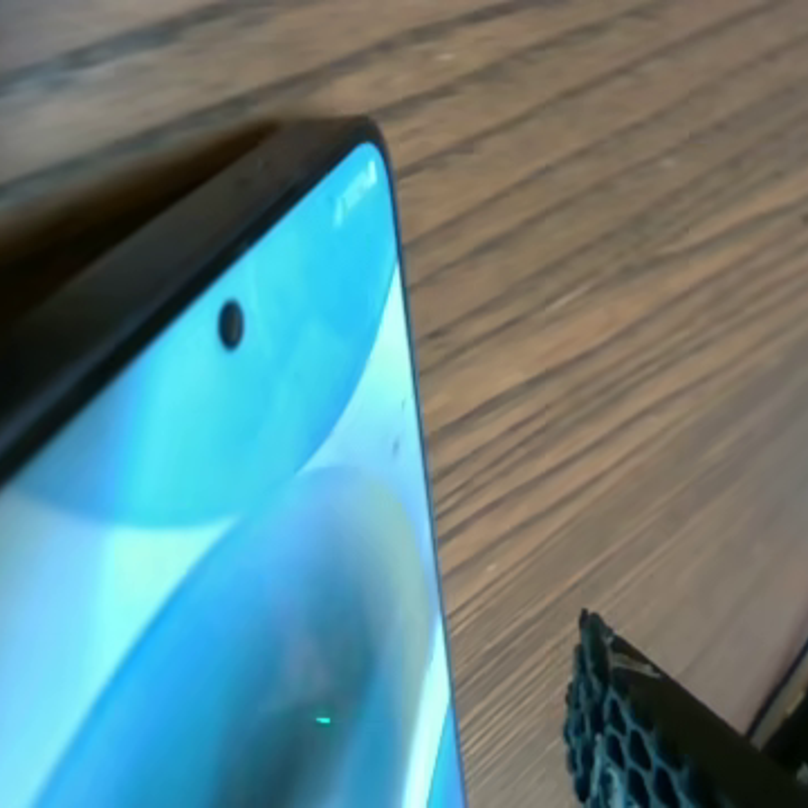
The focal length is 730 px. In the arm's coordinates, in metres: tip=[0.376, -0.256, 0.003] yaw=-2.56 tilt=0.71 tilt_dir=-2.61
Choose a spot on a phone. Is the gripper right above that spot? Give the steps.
Phone: at (124, 625)
Going straight down, the gripper lands at: (318, 590)
Offset right in the image ≈ -0.032 m
Offset up in the image ≈ 0.029 m (measured in the arm's xy plane; from this camera angle, the point appears below the landing spot)
Image right, in the arm's axes = (cos(yaw), sin(yaw)) = (cos(-2.56), sin(-2.56)) = (-0.836, -0.549)
Image up, in the arm's axes = (-sin(yaw), cos(yaw)) = (0.549, -0.836)
Move = offset right × image right + offset up × image up = -0.032 × (-0.836, -0.549) + 0.029 × (0.549, -0.836) = (0.043, -0.007) m
Goal = tip + move = (0.376, -0.256) + (0.043, -0.007) = (0.419, -0.263) m
Length of the move = √(0.043² + (-0.007)²) = 0.044 m
Lined up (within 0.02 m)? 0.044 ≥ 0.02, so no
